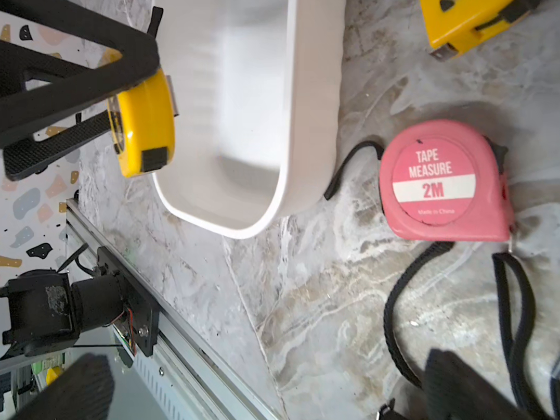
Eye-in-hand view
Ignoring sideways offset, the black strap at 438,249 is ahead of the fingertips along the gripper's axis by 91 millimeters.
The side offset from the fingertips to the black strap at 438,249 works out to 90 millimeters to the right.
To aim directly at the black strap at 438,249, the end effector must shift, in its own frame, down.
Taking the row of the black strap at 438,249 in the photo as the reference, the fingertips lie below it.
